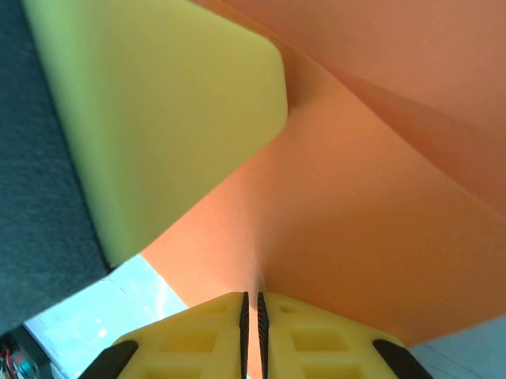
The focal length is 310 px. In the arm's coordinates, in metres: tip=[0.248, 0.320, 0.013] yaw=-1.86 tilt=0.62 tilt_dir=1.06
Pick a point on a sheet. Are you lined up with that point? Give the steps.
Sheet: at (356, 213)
Going straight down, the gripper lands at: (260, 301)
Gap right in the image: about 0.026 m
Gap up in the image: about 0.036 m
Image right, in the arm's axes = (cos(yaw), sin(yaw)) = (cos(-1.86), sin(-1.86)) = (-0.285, -0.958)
Image up, in the arm's axes = (-sin(yaw), cos(yaw)) = (0.958, -0.285)
Move = gap right * image right + gap up * image up = 0.026 * (-0.285, -0.958) + 0.036 * (0.958, -0.285) = (0.027, -0.035) m
Goal = tip + move = (0.248, 0.320) + (0.027, -0.035) = (0.275, 0.285) m
Length of the move = sqrt(0.027^2 + (-0.035)^2) = 0.044 m
Lined up (within 0.02 m)? 0.044 >= 0.02, so no
